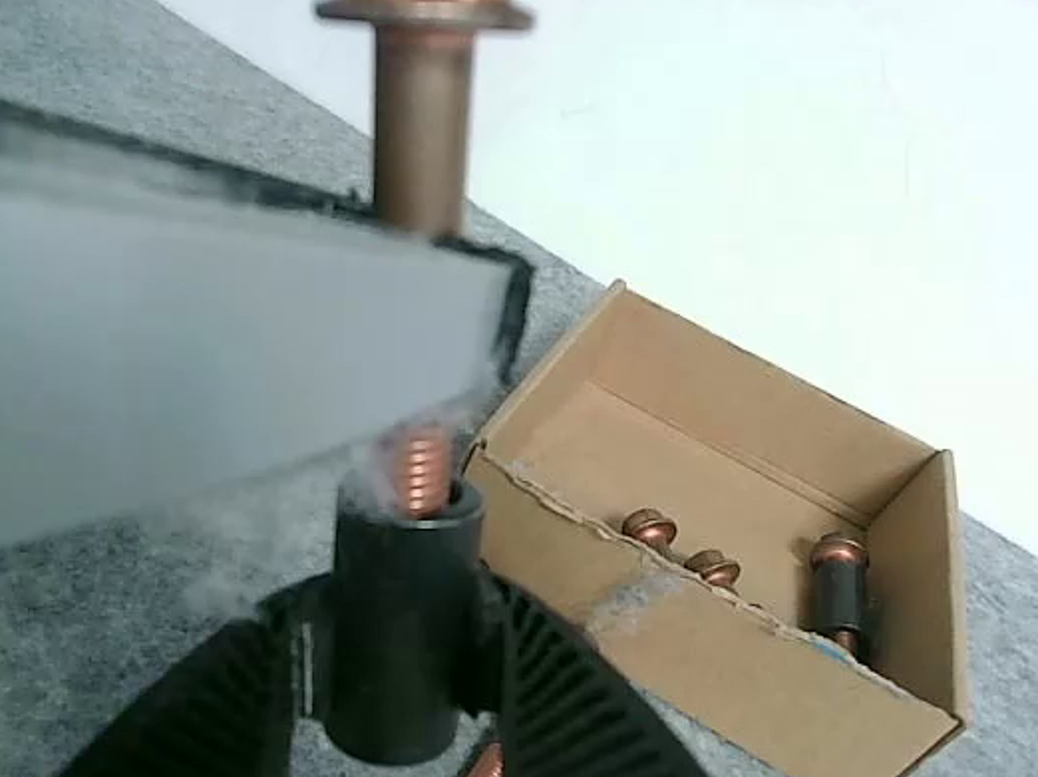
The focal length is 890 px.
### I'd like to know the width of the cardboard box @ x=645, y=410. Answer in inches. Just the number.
5.9

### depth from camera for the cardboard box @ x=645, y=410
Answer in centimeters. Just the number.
39.7

